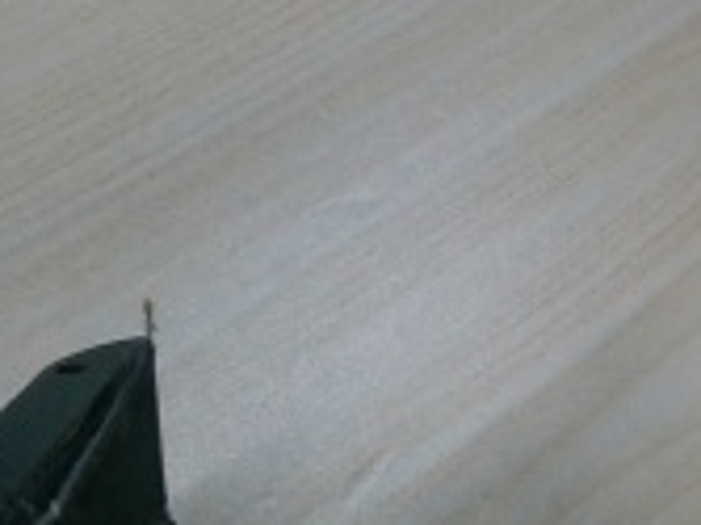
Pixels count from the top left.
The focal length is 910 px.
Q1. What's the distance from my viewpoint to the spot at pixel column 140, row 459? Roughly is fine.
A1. 3 inches

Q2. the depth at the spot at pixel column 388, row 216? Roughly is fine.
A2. 6 inches

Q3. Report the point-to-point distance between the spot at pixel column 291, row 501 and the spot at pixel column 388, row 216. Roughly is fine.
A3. 2 inches

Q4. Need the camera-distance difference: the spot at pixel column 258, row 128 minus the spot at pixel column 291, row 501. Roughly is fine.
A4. 1 inch

